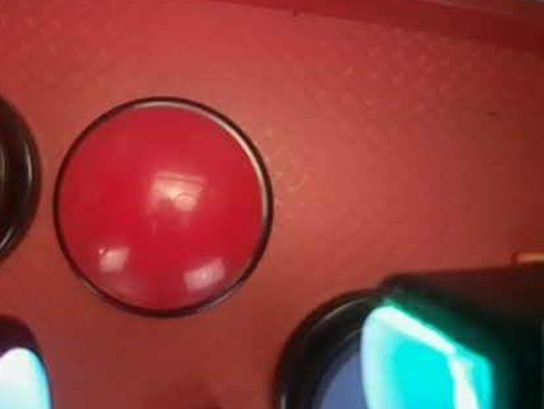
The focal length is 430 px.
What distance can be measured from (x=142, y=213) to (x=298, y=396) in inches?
3.77

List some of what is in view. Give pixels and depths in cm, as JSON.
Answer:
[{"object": "red button", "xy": [163, 204], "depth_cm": 14.4}]

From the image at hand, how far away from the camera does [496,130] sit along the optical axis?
0.209 metres

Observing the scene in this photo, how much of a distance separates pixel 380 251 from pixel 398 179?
33mm

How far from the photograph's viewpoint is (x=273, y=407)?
0.188m

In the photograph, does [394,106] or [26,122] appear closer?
[26,122]

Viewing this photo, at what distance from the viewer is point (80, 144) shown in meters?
0.144

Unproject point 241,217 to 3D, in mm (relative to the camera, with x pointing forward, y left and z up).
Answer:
(153, 10, -5)

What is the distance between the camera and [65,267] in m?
0.170

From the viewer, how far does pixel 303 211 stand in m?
0.190

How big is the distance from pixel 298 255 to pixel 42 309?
0.363ft

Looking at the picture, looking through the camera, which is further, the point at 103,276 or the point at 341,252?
the point at 341,252

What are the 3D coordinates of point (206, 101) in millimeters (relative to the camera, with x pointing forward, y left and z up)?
(182, 27, 44)

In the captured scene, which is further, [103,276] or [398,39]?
[398,39]

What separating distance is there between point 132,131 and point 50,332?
94 mm

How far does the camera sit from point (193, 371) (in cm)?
18.1

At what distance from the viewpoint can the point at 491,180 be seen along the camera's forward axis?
0.209 m

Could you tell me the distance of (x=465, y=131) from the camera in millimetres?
206
